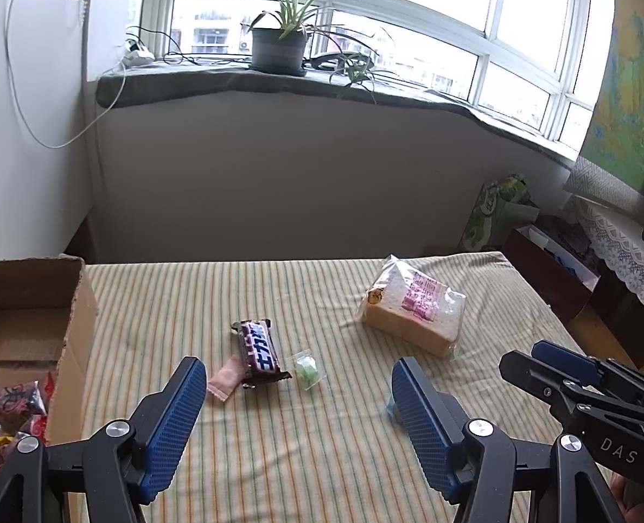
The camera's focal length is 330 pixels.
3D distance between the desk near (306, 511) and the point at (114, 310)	26.6 cm
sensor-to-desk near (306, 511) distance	18.4 cm
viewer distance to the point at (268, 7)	109.8 cm
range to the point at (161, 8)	94.3 cm
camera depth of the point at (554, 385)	13.4 cm
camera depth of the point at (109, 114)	57.2 cm
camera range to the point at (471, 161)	87.5 cm
